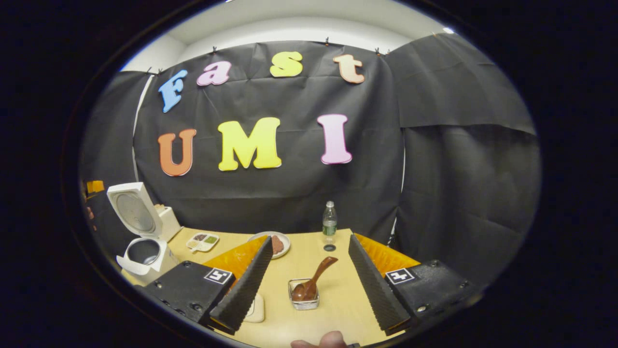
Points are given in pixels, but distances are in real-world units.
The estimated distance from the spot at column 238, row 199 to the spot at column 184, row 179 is 378 mm.
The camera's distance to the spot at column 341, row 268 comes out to 473 mm.
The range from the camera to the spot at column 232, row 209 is 792 mm.
